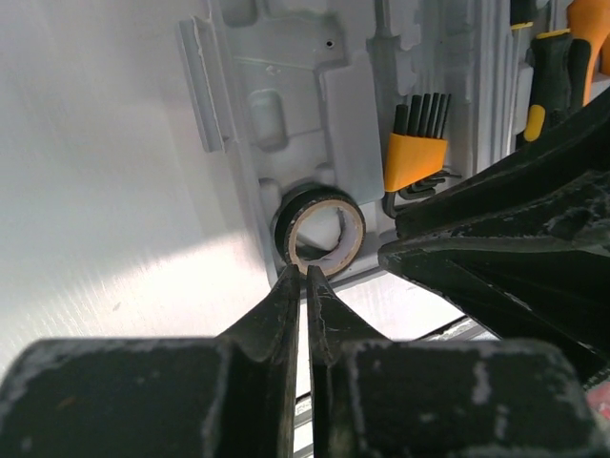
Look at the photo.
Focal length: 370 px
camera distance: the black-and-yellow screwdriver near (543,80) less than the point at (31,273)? no
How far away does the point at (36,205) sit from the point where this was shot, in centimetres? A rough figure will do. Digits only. 14
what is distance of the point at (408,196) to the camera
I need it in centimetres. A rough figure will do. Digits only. 20
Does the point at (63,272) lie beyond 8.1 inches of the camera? no
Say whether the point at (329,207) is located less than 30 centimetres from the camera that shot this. yes
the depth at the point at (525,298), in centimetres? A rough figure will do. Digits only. 12
